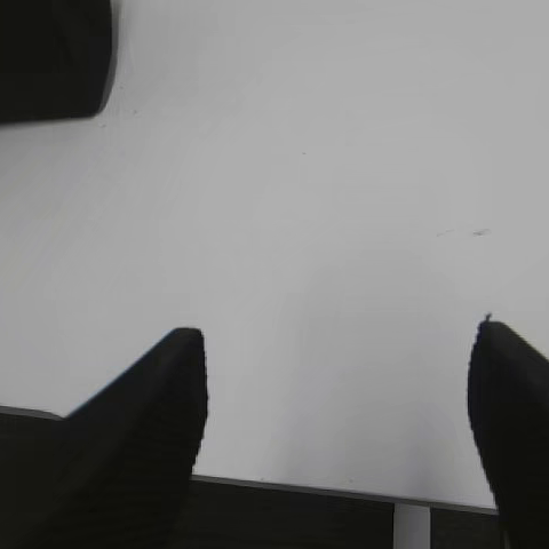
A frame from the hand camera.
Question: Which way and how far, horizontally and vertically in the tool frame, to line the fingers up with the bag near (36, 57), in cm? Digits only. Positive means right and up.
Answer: (-19.7, 3.6)

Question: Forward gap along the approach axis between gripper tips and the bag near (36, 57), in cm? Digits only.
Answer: 30.2

